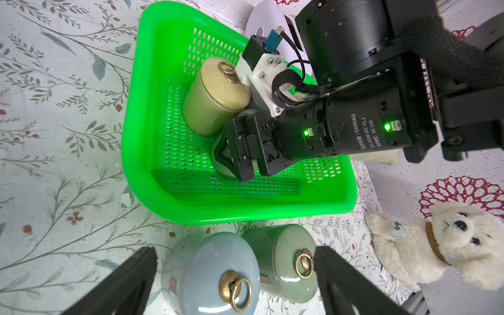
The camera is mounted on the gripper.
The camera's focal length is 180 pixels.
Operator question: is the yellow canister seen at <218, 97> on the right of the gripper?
no
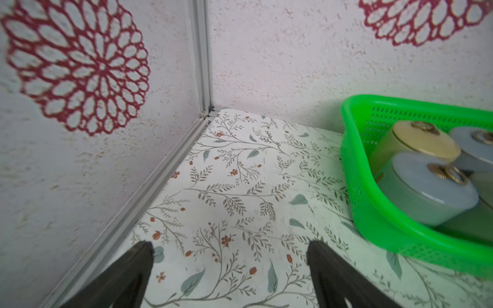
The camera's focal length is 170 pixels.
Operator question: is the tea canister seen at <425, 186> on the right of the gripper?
yes
